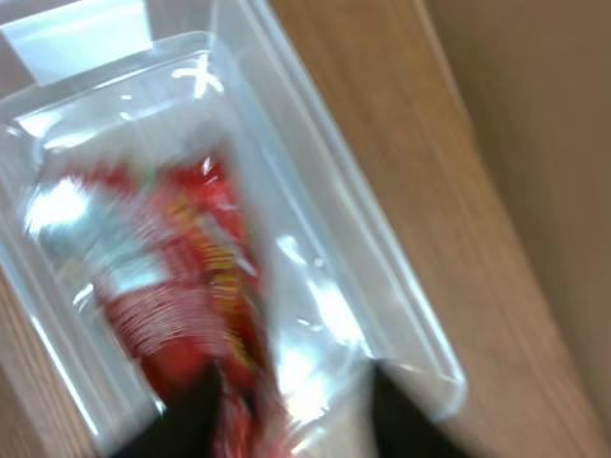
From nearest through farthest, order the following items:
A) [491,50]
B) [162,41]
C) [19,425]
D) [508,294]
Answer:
[19,425]
[162,41]
[491,50]
[508,294]

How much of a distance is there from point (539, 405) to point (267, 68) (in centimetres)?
38.1

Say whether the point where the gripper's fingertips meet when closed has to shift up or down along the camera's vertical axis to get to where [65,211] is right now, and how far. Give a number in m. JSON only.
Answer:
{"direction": "up", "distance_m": 0.046}

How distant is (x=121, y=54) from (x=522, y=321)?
409mm

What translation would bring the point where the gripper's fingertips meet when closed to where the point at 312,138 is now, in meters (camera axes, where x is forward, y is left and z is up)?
(0.220, -0.008, 0.103)

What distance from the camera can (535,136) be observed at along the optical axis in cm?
34.6

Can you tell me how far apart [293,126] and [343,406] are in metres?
0.23

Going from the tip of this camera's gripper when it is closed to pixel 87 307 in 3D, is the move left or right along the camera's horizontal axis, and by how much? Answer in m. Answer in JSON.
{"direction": "left", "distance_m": 0.149}

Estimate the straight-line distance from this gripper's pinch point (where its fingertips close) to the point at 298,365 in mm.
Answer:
238

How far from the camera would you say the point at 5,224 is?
0.28m

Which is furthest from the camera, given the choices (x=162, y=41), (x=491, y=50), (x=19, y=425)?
(x=491, y=50)

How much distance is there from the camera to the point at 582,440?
38.8cm

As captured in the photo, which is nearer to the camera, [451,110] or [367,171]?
[367,171]

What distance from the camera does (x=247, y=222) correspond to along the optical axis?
1.068 ft

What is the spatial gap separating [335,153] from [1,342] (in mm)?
265

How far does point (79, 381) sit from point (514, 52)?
0.41 meters

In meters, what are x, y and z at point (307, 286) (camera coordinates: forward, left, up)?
(0.331, -0.001, -0.046)

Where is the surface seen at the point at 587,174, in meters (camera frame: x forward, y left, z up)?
(0.318, -0.215, 0.041)

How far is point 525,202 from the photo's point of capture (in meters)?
0.38

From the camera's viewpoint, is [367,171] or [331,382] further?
[367,171]

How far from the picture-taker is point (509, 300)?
389 millimetres

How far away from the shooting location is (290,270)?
329 mm

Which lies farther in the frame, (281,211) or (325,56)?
(325,56)

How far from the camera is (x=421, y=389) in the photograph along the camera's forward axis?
0.831ft

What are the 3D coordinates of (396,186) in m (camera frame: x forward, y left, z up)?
(0.375, -0.082, 0.038)

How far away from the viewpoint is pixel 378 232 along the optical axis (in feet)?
1.06

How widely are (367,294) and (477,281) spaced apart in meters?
0.12
